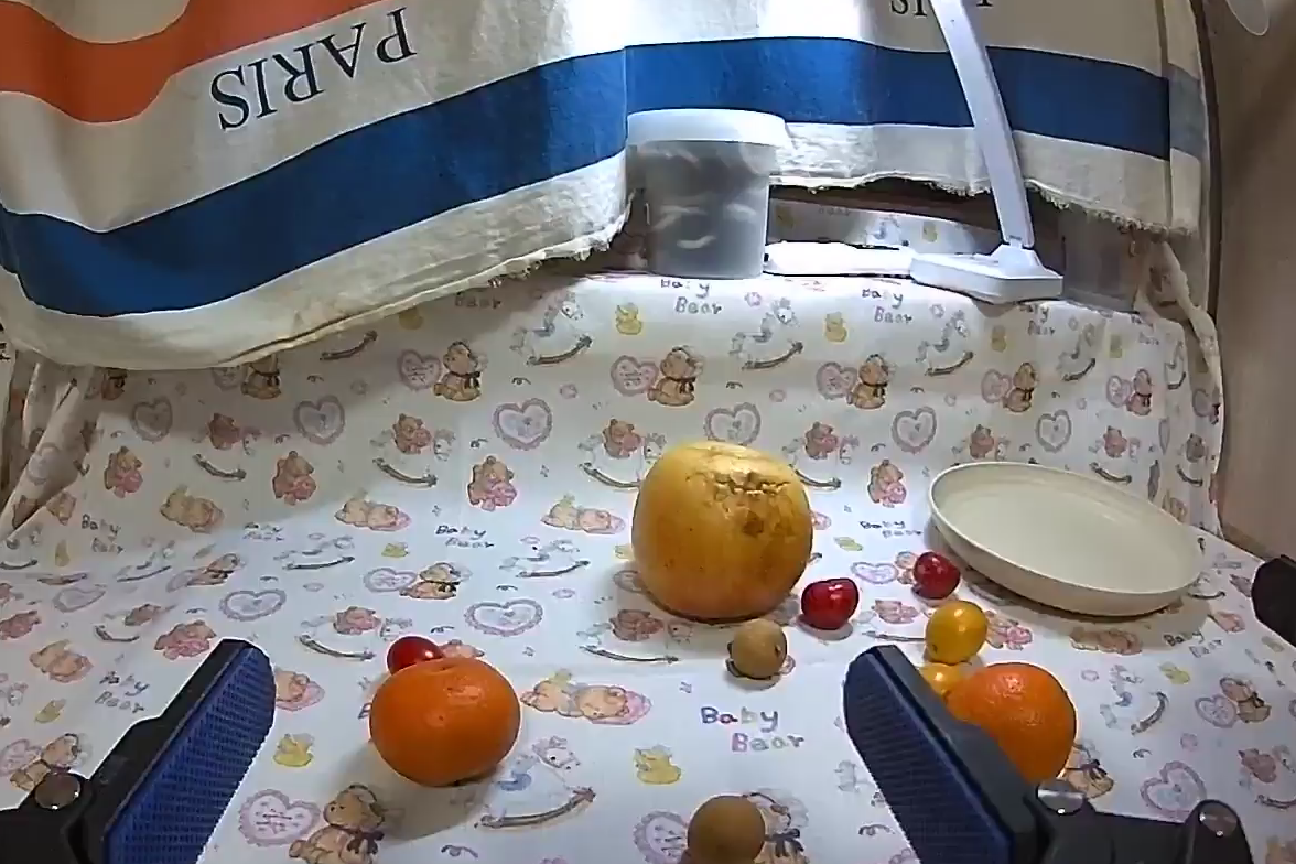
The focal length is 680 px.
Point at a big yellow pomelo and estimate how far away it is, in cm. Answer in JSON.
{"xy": [721, 528], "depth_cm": 27.7}
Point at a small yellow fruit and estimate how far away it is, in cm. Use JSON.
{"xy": [957, 632], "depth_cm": 24.6}
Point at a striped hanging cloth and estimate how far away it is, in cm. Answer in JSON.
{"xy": [294, 79], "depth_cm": 32.5}
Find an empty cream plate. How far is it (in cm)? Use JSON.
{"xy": [1065, 537], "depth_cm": 34.0}
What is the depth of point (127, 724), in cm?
21.9
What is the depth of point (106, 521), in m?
0.40
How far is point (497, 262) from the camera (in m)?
0.36
